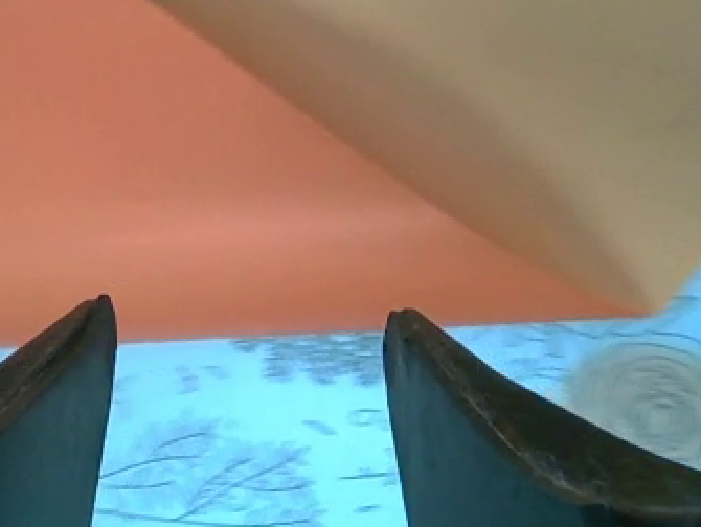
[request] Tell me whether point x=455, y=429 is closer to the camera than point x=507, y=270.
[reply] Yes.
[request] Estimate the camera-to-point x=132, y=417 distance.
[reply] 26.8 cm, roughly.
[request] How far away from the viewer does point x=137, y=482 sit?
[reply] About 27.3 cm from the camera.
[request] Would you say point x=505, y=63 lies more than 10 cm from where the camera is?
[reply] Yes.
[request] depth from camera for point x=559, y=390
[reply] 21.5 cm, roughly.
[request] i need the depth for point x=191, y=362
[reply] Its depth is about 25.5 cm.
